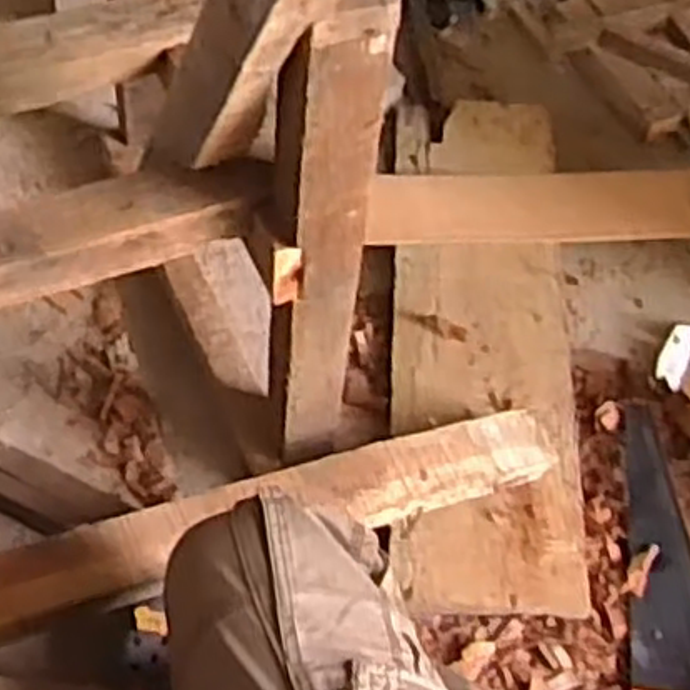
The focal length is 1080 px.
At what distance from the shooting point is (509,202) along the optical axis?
4.064ft

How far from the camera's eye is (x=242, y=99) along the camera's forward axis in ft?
2.23

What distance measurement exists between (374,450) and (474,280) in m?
0.31

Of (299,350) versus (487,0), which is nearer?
(299,350)

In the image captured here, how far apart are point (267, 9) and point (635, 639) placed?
0.68m

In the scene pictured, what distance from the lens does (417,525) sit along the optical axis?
103.0 cm

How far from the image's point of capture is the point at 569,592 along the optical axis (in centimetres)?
100.8

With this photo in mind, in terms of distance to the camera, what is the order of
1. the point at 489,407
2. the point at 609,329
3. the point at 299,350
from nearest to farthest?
1. the point at 299,350
2. the point at 489,407
3. the point at 609,329

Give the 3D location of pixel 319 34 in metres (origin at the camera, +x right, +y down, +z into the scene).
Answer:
(-0.015, -0.178, 0.634)

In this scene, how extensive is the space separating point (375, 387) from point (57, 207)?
0.46m

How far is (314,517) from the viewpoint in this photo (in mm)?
708

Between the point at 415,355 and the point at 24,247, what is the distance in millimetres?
498

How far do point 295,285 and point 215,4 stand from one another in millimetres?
234

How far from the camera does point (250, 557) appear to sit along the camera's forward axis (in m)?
0.67

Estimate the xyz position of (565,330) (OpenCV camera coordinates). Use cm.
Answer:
(23.8, -1.4, 117.8)

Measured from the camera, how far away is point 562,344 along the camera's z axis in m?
1.16

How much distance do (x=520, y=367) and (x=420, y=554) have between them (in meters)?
0.24

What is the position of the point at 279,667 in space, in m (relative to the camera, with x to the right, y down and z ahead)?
(-0.038, 0.188, 0.617)

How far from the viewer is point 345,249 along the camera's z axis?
805 mm

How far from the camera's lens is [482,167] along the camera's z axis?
1.32 m

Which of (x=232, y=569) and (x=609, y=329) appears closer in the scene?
(x=232, y=569)

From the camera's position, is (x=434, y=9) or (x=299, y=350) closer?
(x=299, y=350)

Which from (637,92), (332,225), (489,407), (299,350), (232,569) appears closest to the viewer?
(232,569)
